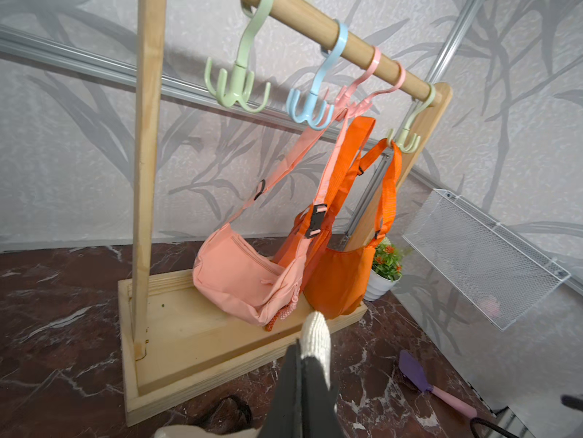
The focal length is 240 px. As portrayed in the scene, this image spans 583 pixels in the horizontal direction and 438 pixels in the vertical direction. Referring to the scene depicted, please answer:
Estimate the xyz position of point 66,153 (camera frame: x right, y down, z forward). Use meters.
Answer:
(-0.457, -0.125, 0.519)

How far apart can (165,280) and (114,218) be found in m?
0.227

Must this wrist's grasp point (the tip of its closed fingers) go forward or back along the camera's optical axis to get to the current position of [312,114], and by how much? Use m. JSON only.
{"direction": "forward", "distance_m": 0.266}

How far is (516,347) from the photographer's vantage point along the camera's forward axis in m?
0.646

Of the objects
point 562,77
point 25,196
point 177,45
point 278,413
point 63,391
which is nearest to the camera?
point 278,413

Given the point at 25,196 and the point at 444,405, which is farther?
the point at 444,405

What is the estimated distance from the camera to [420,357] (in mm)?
693

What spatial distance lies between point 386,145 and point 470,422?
0.660 m

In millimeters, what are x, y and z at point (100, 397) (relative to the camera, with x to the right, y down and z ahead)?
(-304, 266, 405)

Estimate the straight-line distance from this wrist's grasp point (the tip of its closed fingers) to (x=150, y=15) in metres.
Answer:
0.273

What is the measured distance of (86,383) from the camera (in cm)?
41.3

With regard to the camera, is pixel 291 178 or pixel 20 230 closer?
pixel 20 230

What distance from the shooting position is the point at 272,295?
481 millimetres

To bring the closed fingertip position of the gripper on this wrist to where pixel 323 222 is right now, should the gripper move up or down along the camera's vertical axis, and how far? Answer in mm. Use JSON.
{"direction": "up", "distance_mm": 41}

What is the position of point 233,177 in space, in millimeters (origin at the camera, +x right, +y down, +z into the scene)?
(-168, -113, 730)

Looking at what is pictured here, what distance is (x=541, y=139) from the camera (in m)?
0.605

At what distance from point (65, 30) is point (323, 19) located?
0.439 meters

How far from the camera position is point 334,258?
0.673 m

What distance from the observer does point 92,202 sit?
59.5 centimetres

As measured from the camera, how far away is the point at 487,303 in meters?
0.620

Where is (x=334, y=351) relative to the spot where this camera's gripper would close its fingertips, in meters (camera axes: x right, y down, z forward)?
(0.106, 0.261, 0.519)

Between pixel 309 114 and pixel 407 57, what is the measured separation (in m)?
0.606

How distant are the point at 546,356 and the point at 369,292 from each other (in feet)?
1.475

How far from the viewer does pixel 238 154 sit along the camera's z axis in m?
0.693

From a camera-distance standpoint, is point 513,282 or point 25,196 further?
point 513,282

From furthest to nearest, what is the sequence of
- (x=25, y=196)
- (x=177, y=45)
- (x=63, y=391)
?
(x=25, y=196) → (x=177, y=45) → (x=63, y=391)

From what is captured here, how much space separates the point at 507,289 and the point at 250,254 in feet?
2.240
